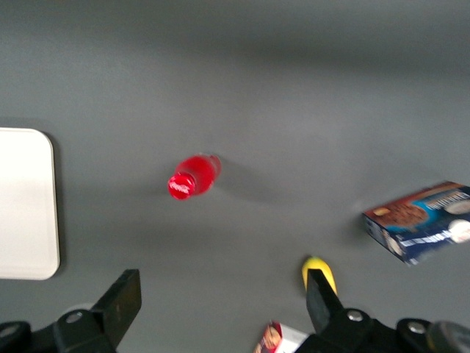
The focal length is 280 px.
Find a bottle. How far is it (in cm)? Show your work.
Position in the image: (196, 173)
Opposite edges: (186, 160), (203, 193)
Span in the image = √((203 − 186)² + (193 − 160)²) = 37 px
Physical span ≈ 4.8 cm
Distance = focal length × physical span / span in the image = 280 × 4.8 / 37 = 36.3 cm
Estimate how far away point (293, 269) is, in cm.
51.1
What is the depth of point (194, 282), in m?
0.515
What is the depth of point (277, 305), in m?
0.521
